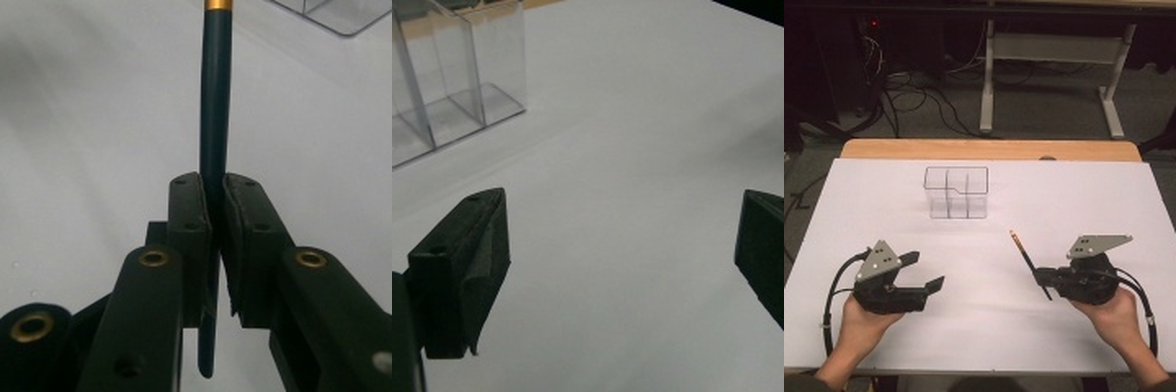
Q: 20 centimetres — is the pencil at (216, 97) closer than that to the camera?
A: yes
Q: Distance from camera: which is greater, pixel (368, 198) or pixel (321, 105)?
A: pixel (321, 105)
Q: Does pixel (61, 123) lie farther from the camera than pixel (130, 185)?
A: yes
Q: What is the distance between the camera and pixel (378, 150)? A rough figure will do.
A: 20 centimetres
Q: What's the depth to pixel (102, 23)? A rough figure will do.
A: 31 centimetres
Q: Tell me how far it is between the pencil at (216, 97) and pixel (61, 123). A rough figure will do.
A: 19 centimetres
